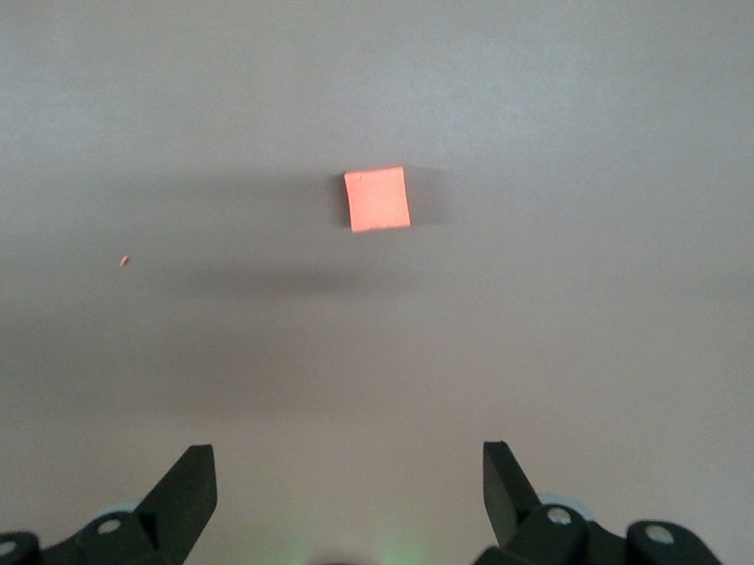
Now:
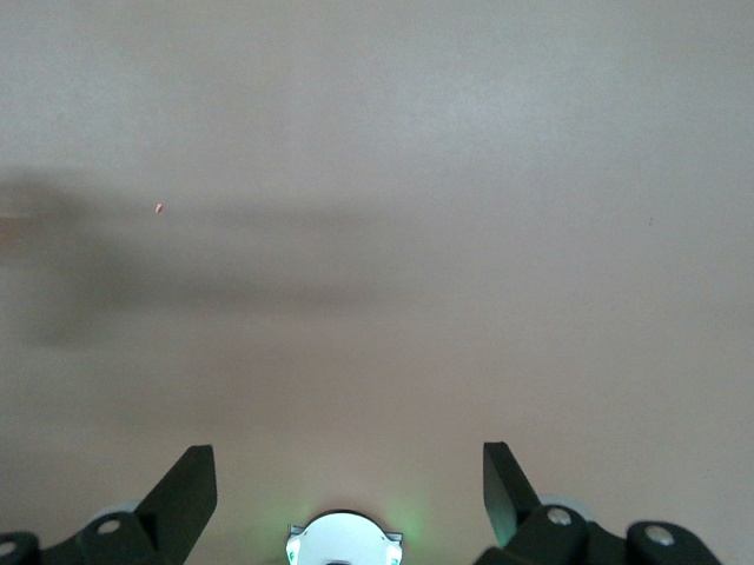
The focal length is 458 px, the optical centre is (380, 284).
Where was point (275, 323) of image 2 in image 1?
[255, 379]
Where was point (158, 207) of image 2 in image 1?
[122, 262]
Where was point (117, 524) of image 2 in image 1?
on the gripper
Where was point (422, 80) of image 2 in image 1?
[406, 119]
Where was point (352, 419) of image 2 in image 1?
[342, 475]
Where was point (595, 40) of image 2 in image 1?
[595, 72]
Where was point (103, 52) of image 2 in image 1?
[50, 96]
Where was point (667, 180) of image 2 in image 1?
[675, 220]
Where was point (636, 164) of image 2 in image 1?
[642, 204]
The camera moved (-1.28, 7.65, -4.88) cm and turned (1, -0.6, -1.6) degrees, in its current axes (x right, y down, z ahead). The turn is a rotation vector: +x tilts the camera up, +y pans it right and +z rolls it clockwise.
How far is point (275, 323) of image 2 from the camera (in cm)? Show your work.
Match in image 1: (255, 379)
Lens distortion: small
Without the rotation = (255, 379) rotated by (-1, 0.6, 1.6) degrees = (257, 384)
Shift in y = 384 - 323 = 61 px
Pixels from centre = 384 - 284 = 100 px
Depth = (focal length × move down - pixels from centre × move ahead) / shift = (458 × 7.65 - 100 × (-4.88)) / 61 = (3503.7 - (-488)) / 61 = 3991.7 / 61 = 65.4 cm
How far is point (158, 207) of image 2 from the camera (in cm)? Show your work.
Match in image 1: (122, 262)
Lens distortion: small
Without the rotation = (122, 262) rotated by (-1, 0.6, 1.6) degrees = (129, 263)
Shift in y = 263 - 207 = 56 px
Pixels from centre = 263 - 284 = -21 px
Depth = (focal length × move down - pixels from centre × move ahead) / shift = (458 × 7.65 - (-21) × (-4.88)) / 56 = (3503.7 - 102.48) / 56 = 3401.22 / 56 = 60.7 cm
